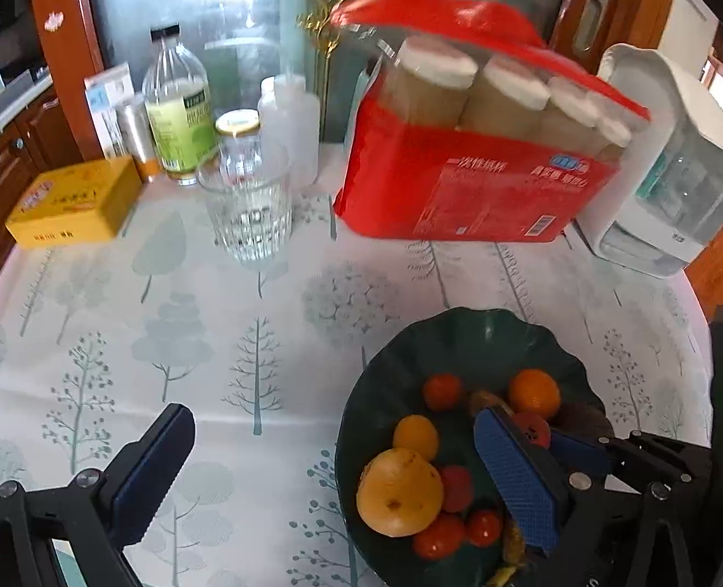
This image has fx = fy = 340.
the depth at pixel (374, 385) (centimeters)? roughly 22.7 cm
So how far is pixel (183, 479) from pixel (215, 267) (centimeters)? roughly 18.9 cm
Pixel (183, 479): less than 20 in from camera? yes
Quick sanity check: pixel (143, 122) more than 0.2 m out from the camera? yes
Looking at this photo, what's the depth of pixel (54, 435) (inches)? roughly 6.8 in
